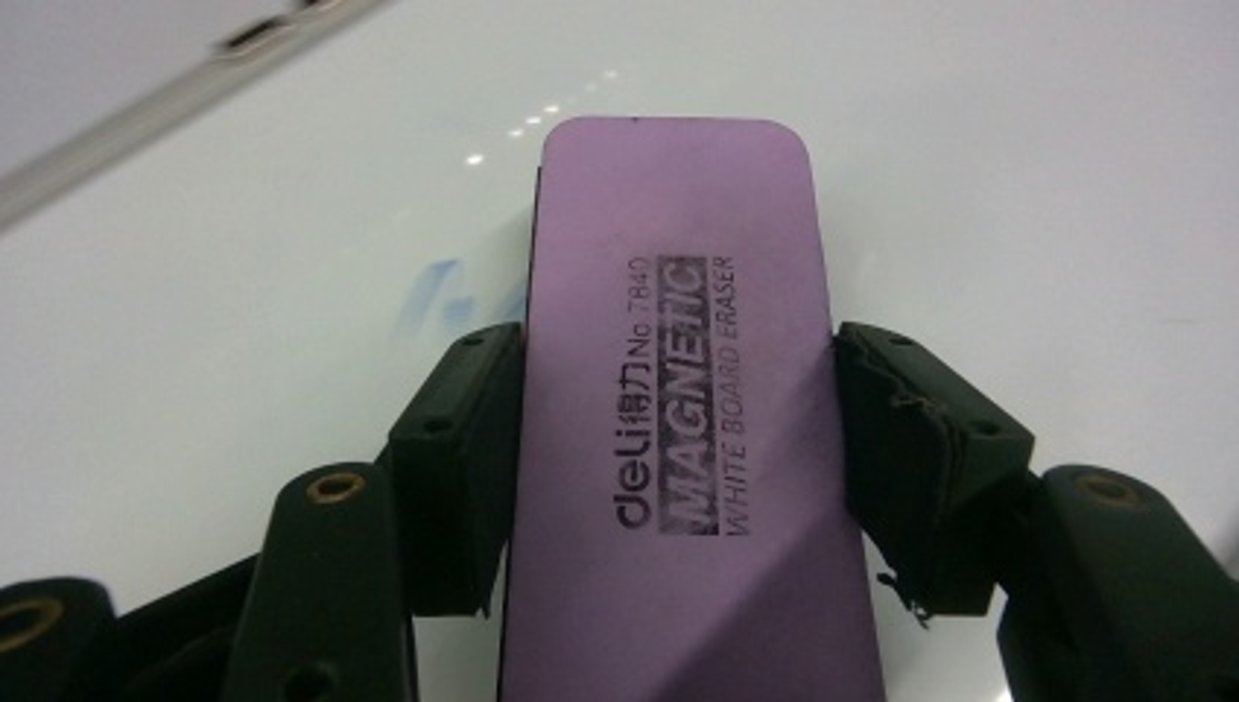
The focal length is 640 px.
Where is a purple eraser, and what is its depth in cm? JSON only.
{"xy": [691, 589], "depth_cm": 7.9}
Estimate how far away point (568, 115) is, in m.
0.17
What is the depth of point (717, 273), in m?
0.10
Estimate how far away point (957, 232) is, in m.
0.14
